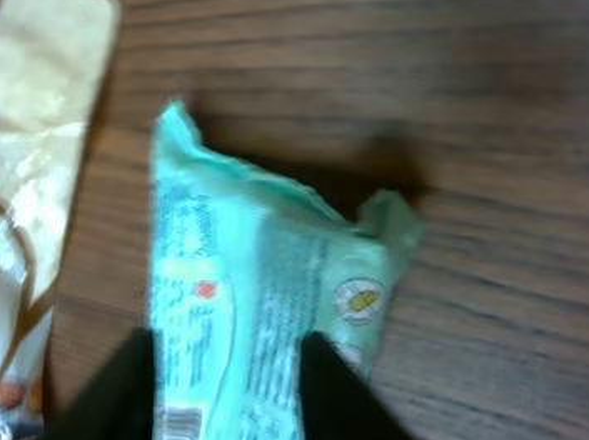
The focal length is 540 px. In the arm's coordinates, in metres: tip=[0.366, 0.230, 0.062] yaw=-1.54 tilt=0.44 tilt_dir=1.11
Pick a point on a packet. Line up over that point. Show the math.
Packet: at (274, 270)
Going straight down, the gripper lands at: (298, 266)
Offset right in the image ≈ -0.007 m
Offset up in the image ≈ -0.004 m
Image right, in the arm's axes = (cos(yaw), sin(yaw)) = (cos(-1.54), sin(-1.54)) = (0.031, -1.000)
Image up, in the arm's axes = (-sin(yaw), cos(yaw)) = (1.000, 0.031)
Move = offset right × image right + offset up × image up = -0.007 × (0.031, -1.000) + (-0.004) × (1.000, 0.031) = (-0.004, 0.007) m
Target = tip + move = (0.366, 0.230) + (-0.004, 0.007) = (0.362, 0.237) m
Length of the move = √((-0.004)² + 0.007²) = 0.008 m
Lined up before the move (within 0.02 m)? 0.008 < 0.02, so yes
